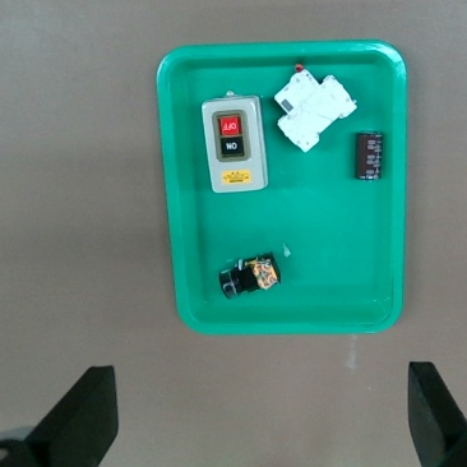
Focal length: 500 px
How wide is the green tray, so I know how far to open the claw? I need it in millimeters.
Around 263 mm across.
